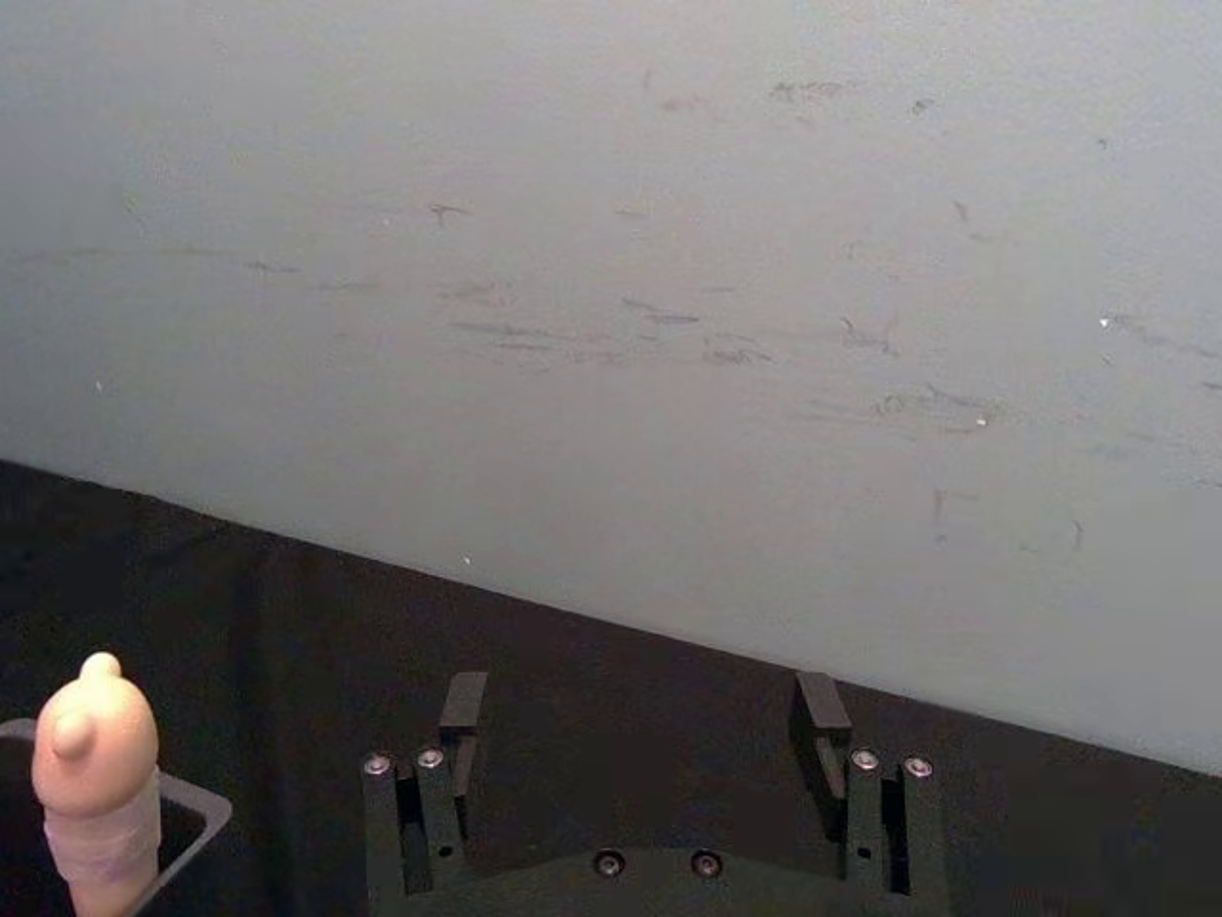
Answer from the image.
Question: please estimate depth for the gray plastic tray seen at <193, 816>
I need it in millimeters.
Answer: 150mm

